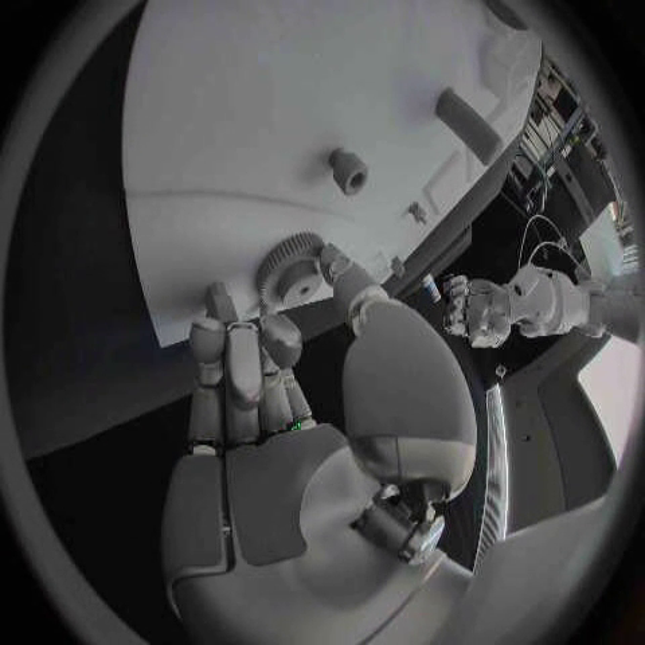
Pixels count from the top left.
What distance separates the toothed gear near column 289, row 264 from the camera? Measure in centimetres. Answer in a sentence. The toothed gear near column 289, row 264 is at a depth of 11.7 centimetres.
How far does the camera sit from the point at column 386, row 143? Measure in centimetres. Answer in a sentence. The estimated depth of the point at column 386, row 143 from the camera is 7.3 centimetres.
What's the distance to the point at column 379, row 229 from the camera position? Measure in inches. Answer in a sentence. The z-distance from the camera to the point at column 379, row 229 is 6.6 inches.
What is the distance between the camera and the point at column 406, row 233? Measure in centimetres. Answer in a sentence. Relative to the camera, the point at column 406, row 233 sits at a depth of 21.8 centimetres.
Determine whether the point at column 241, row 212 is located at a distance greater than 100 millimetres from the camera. no
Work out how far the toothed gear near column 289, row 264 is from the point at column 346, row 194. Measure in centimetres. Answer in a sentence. Measured in 3D, the distance from the toothed gear near column 289, row 264 to the point at column 346, row 194 is 6.0 centimetres.
